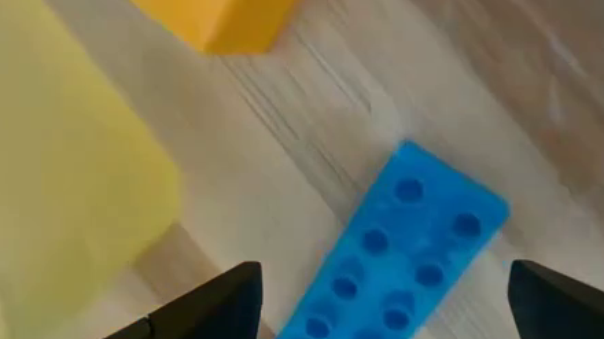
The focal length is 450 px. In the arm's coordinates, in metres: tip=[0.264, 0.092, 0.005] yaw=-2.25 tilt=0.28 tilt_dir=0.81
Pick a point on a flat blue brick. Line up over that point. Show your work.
Flat blue brick: at (383, 290)
Where the gripper would land: (396, 271)
Error right in the picture ~ -0.003 m
Error up in the picture ~ -0.005 m
Picture right, in the arm's axes = (cos(yaw), sin(yaw)) = (cos(-2.25), sin(-2.25)) = (-0.628, -0.778)
Picture up, in the arm's axes = (-sin(yaw), cos(yaw)) = (0.778, -0.628)
Move = error right * picture right + error up * picture up = -0.003 * (-0.628, -0.778) + (-0.005) * (0.778, -0.628) = (-0.002, 0.005) m
Goal = tip + move = (0.264, 0.092) + (-0.002, 0.005) = (0.262, 0.097) m
Length of the move = sqrt((-0.002)**2 + 0.005**2) = 0.005 m
Lined up before the move (within 0.02 m)? 0.005 < 0.02, so yes
